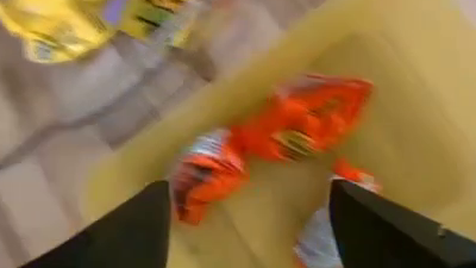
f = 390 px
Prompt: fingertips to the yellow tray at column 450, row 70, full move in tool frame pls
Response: 119 millimeters right, 11 millimeters up, 117 millimeters forward

